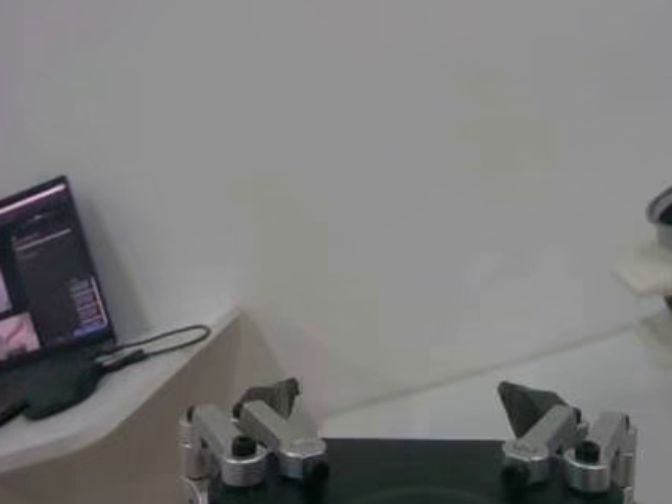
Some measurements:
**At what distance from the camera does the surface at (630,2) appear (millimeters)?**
621 millimeters

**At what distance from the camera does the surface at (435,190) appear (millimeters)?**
710 millimeters

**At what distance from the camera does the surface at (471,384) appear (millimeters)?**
716 millimeters

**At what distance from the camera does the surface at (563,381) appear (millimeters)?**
638 millimeters

